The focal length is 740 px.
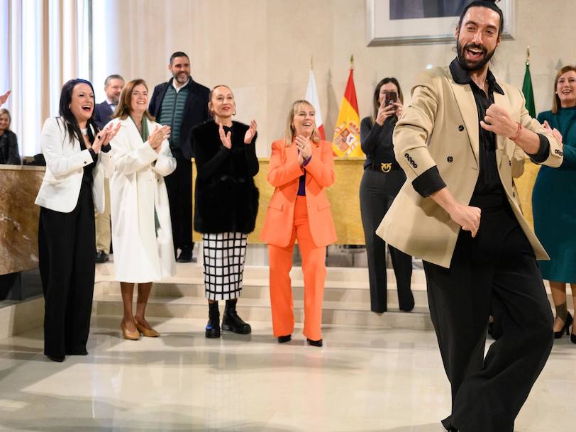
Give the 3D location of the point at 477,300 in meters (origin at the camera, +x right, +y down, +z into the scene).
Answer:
(0.68, 0.30, 2.64)

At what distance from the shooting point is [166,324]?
573 cm

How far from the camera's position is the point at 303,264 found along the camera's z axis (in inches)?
191

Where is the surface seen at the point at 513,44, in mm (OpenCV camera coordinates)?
(2618, -1989, 8447)

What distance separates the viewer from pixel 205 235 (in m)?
5.14

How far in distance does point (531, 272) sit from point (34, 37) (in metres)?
7.34

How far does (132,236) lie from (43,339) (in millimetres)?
950

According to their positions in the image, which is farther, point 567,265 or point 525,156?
point 567,265

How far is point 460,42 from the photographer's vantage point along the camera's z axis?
2.61m

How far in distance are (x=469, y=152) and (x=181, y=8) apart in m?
7.39

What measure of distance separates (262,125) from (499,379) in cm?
680

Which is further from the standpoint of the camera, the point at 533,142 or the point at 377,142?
the point at 377,142

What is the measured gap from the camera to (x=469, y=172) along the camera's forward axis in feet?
8.42

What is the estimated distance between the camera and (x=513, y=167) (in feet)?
9.34

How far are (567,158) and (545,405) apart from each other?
1.77 m

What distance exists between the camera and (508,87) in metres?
2.75

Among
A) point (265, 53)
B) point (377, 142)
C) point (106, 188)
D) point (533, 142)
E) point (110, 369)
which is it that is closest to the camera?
point (533, 142)

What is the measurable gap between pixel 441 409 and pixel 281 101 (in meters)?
6.10

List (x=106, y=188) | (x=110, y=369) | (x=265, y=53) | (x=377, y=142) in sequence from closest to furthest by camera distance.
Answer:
(x=110, y=369), (x=377, y=142), (x=106, y=188), (x=265, y=53)

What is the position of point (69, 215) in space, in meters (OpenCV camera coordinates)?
(-1.34, -0.01, 4.56)

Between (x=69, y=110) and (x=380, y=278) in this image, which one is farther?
(x=380, y=278)

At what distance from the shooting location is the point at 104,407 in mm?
3553

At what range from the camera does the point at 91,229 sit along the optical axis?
15.4ft
